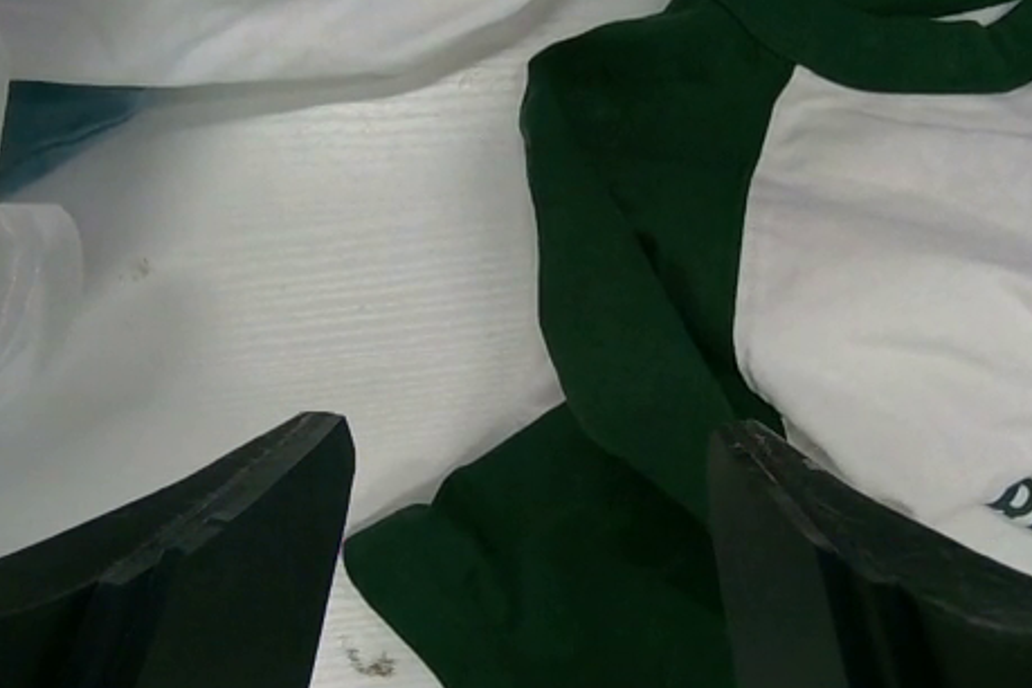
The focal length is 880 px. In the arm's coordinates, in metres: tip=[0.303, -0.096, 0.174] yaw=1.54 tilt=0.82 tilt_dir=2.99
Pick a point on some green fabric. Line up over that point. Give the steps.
Green fabric: at (554, 585)
Going straight down, the gripper lands at: (484, 352)
Gap right in the image ≈ 0.021 m
Gap up in the image ≈ -0.075 m
Image right, in the arm's axes = (cos(yaw), sin(yaw)) = (cos(1.54), sin(1.54)) = (0.031, 1.000)
Image up, in the arm's axes = (-sin(yaw), cos(yaw)) = (-1.000, 0.031)
Move = gap right × image right + gap up × image up = 0.021 × (0.031, 1.000) + (-0.075) × (-1.000, 0.031) = (0.076, 0.019) m
Target = tip + move = (0.303, -0.096) + (0.076, 0.019) = (0.379, -0.077) m
Distance to move = √(0.076² + 0.019²) = 0.078 m
Lined up before the move (within 0.02 m)? 0.078 ≥ 0.02, so no
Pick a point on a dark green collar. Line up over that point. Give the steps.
Dark green collar: at (853, 19)
Going straight down, the gripper lands at: (484, 352)
Gap right in the image ≈ 0.124 m
Gap up in the image ≈ 0.114 m
Image right, in the arm's axes = (cos(yaw), sin(yaw)) = (cos(1.54), sin(1.54)) = (0.031, 1.000)
Image up, in the arm's axes = (-sin(yaw), cos(yaw)) = (-1.000, 0.031)
Move = gap right × image right + gap up × image up = 0.124 × (0.031, 1.000) + 0.114 × (-1.000, 0.031) = (-0.110, 0.128) m
Target = tip + move = (0.303, -0.096) + (-0.110, 0.128) = (0.193, 0.032) m
Distance to move = √((-0.110)² + 0.128²) = 0.169 m
Lined up before the move (within 0.02 m)? 0.169 ≥ 0.02, so no
